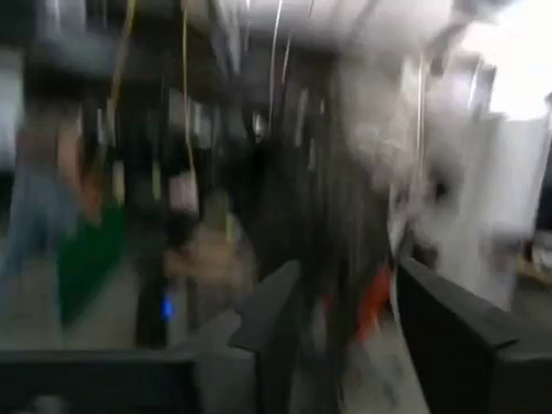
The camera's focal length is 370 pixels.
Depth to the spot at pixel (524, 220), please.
That's 383.9 centimeters.
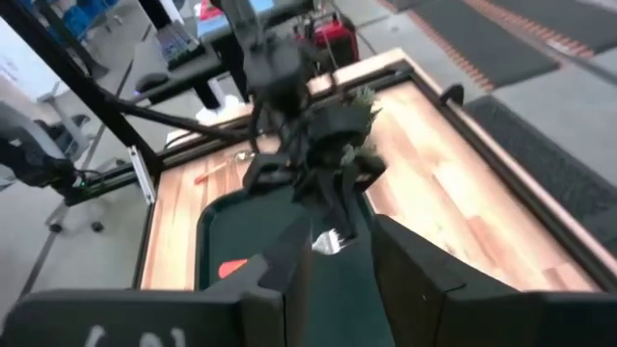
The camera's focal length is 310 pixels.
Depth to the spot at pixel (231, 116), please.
That's 97.6 centimeters.
